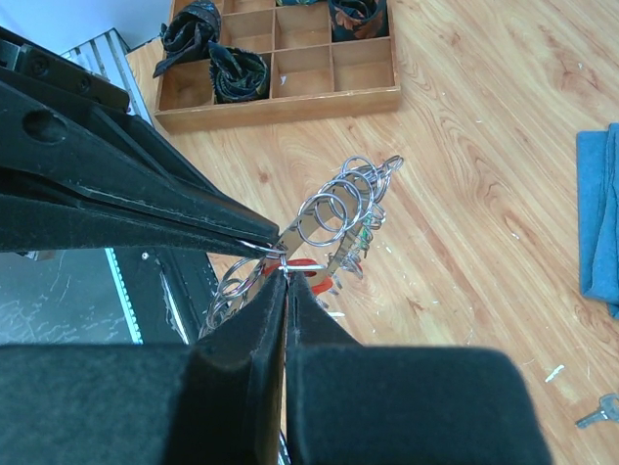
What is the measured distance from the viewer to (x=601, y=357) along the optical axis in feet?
1.336

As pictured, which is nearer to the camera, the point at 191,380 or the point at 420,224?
the point at 191,380

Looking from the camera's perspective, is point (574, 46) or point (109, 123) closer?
point (109, 123)

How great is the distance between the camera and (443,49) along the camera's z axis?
1.841 feet

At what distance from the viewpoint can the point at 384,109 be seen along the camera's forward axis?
0.533 meters

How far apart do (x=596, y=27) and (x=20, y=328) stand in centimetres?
90.5

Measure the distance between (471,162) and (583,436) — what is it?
0.324 meters

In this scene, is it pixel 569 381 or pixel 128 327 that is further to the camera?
pixel 128 327

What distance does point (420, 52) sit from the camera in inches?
22.26

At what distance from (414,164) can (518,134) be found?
14.3cm

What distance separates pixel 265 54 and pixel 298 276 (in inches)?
19.16

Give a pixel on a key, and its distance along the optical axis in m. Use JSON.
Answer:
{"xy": [598, 411], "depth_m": 0.392}

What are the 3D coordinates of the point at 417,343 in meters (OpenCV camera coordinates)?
(0.124, 0.127, 0.438)

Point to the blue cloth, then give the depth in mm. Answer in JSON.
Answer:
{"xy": [602, 218], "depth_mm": 442}

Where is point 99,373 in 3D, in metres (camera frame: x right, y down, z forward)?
(-0.018, 0.012, 0.032)

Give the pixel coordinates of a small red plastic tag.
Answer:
(322, 287)

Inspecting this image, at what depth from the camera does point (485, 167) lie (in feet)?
1.618

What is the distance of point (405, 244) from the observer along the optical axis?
1.562 feet

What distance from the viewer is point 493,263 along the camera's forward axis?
45.4 centimetres

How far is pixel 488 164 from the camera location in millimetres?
494
